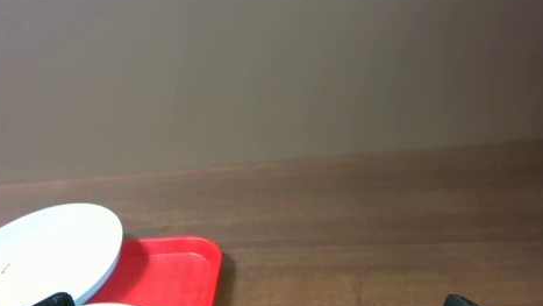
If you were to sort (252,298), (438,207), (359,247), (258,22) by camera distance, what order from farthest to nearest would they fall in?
(258,22)
(438,207)
(359,247)
(252,298)

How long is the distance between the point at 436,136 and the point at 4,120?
695mm

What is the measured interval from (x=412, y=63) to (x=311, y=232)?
0.29 meters

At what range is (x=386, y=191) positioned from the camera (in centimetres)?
49.4

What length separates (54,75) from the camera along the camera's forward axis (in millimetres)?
569

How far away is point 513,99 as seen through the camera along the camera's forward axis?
0.57 metres

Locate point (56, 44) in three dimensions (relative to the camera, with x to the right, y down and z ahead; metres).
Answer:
(-0.317, -0.159, 0.551)

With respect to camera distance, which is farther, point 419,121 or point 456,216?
point 419,121

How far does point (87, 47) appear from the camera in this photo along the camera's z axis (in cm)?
55.2

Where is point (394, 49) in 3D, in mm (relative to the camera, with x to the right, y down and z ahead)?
(173, -145, 544)

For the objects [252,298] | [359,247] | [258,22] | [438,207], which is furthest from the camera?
[258,22]

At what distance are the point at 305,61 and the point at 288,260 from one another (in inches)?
11.67

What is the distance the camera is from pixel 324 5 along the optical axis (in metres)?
0.52

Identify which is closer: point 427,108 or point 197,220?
point 197,220

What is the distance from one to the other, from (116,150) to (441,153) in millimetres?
516

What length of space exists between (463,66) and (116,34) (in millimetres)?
498

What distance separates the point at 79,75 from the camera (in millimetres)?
570

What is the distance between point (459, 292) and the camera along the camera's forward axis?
324mm

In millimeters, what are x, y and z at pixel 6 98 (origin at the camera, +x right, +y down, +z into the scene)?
(-422, -87, 587)

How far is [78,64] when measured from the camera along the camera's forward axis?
0.56m

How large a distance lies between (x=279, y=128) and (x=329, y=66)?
0.391 feet

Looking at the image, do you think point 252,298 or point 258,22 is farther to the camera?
point 258,22

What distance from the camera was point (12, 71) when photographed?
0.57 metres
